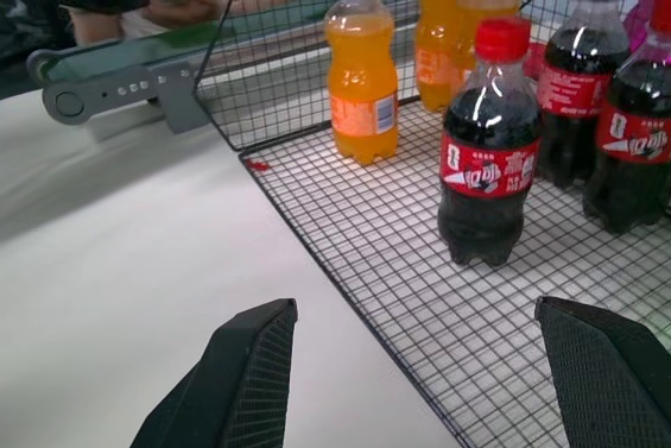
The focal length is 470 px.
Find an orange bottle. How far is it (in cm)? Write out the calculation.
Pixel: (362, 77)
Endpoints: (328, 83), (396, 80)
Apparent size = sqrt((396 - 328)^2 + (83 - 80)^2) = 68 px
Actual size ≈ 6.0 cm
Distance from the camera = focal length * actual size / apparent size = 470 * 6.0 / 68 = 41.5 cm
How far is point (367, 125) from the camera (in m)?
0.415
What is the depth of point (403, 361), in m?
0.287
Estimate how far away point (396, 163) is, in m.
0.447
